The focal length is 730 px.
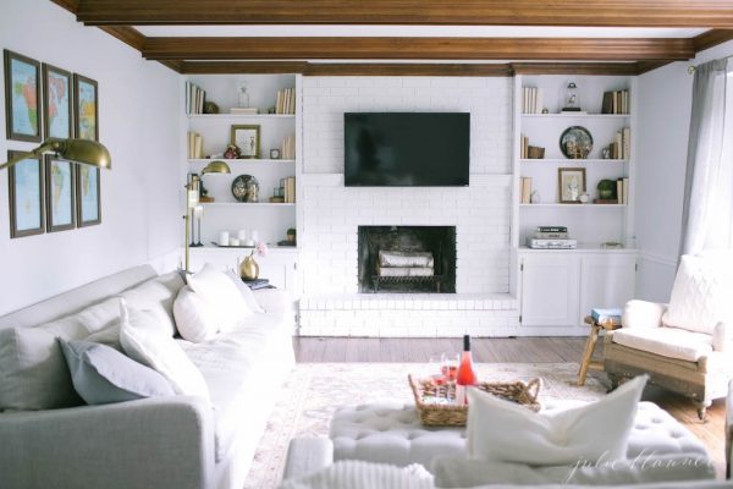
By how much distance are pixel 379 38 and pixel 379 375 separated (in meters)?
2.68

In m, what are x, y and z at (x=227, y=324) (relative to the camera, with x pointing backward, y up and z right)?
(-4.79, -0.52, -0.91)

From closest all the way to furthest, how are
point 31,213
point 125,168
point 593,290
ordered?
point 31,213, point 125,168, point 593,290

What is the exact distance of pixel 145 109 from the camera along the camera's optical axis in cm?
602

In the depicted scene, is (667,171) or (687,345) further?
(667,171)

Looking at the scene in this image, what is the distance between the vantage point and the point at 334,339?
6.93m

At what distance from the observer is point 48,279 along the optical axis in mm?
4121

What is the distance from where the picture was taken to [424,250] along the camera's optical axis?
7418mm

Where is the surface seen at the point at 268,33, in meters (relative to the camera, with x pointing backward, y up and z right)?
(-5.76, 1.66, -0.77)

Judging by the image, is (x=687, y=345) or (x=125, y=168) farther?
(x=125, y=168)

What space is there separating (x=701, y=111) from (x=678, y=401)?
2192 millimetres

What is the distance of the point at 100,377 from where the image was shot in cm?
281

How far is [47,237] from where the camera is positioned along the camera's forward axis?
4133 millimetres

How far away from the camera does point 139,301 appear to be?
13.9 feet

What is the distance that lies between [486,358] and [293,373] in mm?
1666

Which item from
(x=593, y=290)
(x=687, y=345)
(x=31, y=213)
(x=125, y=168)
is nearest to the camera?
(x=31, y=213)

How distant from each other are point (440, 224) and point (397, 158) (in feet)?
2.59

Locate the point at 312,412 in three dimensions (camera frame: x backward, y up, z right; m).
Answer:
(-4.70, -1.08, -0.35)

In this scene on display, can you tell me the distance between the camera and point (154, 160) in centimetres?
623

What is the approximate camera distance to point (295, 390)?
519cm

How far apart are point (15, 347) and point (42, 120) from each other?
168 cm

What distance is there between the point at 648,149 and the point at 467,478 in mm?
5811

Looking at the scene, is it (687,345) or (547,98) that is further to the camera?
(547,98)
